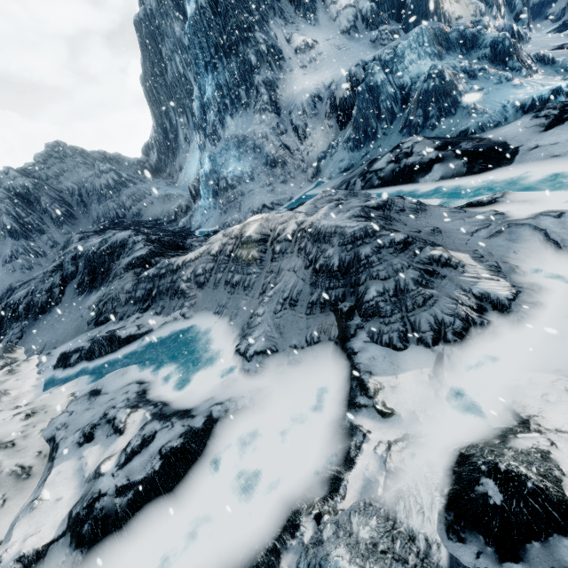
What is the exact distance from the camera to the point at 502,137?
401 inches

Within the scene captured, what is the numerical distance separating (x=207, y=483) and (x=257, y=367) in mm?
2128

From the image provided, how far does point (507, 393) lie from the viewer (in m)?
3.83

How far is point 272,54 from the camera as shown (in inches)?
983

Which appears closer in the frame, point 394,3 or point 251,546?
point 251,546

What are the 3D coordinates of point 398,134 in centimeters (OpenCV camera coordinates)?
(633, -830, 1576)

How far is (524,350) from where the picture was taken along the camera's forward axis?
14.0 ft

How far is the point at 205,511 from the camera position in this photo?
4273mm

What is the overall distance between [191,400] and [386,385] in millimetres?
4055

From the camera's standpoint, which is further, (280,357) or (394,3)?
(394,3)

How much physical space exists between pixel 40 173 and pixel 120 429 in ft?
117

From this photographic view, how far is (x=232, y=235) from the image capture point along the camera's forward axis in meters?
10.5

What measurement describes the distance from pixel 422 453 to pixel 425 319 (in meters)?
2.12

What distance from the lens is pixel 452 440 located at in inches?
145

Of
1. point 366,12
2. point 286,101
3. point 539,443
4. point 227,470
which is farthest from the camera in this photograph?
point 366,12

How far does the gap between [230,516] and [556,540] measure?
3691 mm

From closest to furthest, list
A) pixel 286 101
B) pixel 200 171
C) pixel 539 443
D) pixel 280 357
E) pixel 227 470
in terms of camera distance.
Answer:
pixel 539 443
pixel 227 470
pixel 280 357
pixel 200 171
pixel 286 101

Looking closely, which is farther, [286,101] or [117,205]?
[117,205]

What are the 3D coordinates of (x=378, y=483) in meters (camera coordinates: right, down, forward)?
(1.15, 2.42, 3.45)

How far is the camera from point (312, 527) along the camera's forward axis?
3.20 m

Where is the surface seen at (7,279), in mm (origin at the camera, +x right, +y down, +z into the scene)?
(-24336, -430, 25000)

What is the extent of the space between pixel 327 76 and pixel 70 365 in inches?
1006

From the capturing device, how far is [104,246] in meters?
15.1
